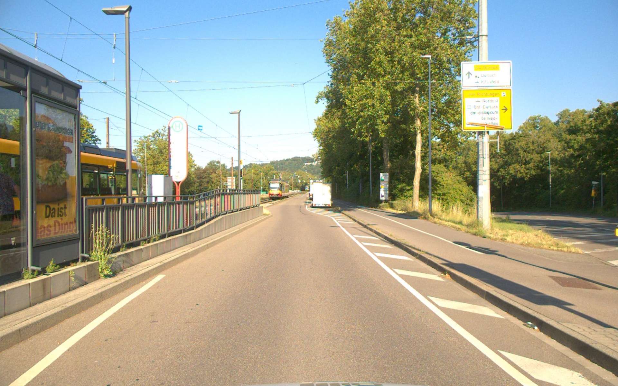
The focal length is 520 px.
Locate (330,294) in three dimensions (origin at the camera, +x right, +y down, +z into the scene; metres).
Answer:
(0.26, 1.56, 8.15)

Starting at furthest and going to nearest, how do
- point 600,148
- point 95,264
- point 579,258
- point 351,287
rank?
point 600,148 → point 579,258 → point 351,287 → point 95,264

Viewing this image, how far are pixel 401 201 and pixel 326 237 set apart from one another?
26.8m

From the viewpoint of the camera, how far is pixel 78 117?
25.6 feet

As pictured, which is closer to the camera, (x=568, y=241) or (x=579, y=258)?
(x=579, y=258)

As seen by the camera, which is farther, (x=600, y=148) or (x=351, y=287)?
(x=600, y=148)

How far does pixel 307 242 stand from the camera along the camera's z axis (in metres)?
16.5

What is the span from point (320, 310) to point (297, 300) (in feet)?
2.25

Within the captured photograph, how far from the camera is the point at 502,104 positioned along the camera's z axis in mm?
20824

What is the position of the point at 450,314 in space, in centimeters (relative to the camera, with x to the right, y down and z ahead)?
(177, 154, 673)

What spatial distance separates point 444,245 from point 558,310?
8807mm

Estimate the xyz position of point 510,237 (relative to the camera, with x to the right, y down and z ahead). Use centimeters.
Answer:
(685, 157, 1808)

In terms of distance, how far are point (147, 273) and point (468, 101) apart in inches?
614

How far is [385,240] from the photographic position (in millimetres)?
17974

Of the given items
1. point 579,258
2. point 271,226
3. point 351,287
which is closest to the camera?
point 351,287

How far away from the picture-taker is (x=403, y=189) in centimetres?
4631

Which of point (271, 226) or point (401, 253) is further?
point (271, 226)

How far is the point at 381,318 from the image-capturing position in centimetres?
651

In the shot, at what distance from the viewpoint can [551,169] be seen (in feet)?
262

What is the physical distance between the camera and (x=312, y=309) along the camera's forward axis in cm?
694

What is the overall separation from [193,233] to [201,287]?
19.9 ft

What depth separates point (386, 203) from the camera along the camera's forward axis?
146ft

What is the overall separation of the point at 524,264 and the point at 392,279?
3523mm
